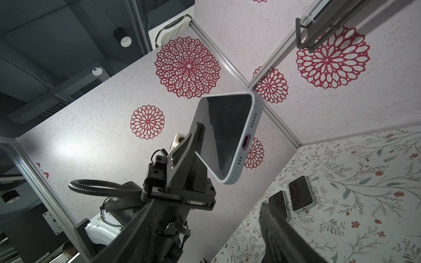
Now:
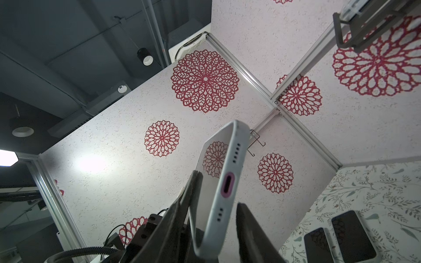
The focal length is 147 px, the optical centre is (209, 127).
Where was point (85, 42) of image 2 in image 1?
[49, 15]
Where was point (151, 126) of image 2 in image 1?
[136, 110]
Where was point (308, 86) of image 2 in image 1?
[278, 77]
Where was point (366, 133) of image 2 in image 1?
[318, 118]
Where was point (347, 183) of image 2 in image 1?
[303, 157]
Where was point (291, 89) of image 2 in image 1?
[265, 79]
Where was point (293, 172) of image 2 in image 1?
[264, 151]
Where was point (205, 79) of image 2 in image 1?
[189, 66]
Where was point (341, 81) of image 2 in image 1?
[302, 74]
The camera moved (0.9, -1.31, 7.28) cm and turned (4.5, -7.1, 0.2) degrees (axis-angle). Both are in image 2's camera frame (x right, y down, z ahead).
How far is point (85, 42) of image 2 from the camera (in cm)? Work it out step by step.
Same point in image 1: (49, 15)
Lens distortion: small, but non-square pixels can throw off triangulation
Depth ~ 221.9 cm
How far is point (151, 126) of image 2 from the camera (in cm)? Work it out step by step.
Same point in image 1: (136, 110)
Lens distortion: small
With the camera's turn undone = (136, 110) rotated by (-4.5, 7.1, -0.2) degrees = (158, 122)
Shift in x = 158 - 151 = 7 px, too small to triangulate
Depth ~ 73.4 cm
